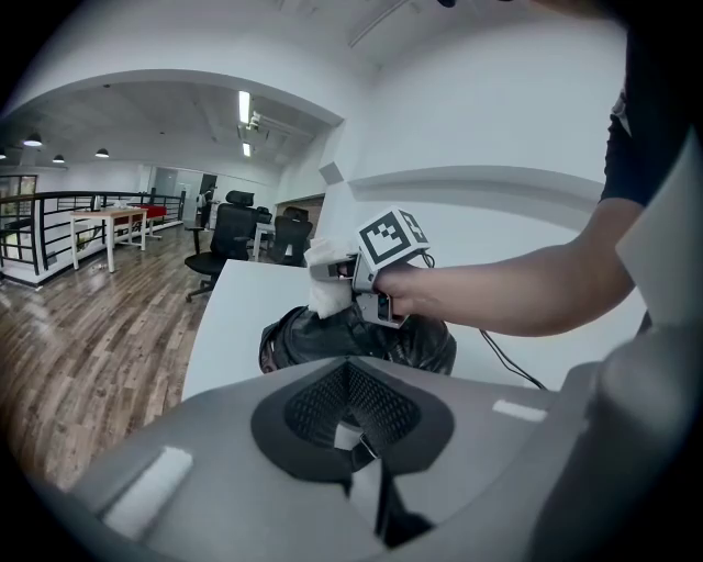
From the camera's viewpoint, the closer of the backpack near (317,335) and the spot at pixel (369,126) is the backpack near (317,335).
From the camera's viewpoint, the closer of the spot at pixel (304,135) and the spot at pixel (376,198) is the spot at pixel (376,198).
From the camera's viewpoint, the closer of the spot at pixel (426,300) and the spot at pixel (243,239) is the spot at pixel (426,300).
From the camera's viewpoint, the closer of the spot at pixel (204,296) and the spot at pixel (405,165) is the spot at pixel (405,165).
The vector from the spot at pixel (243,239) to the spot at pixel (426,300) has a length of 1.66 metres.
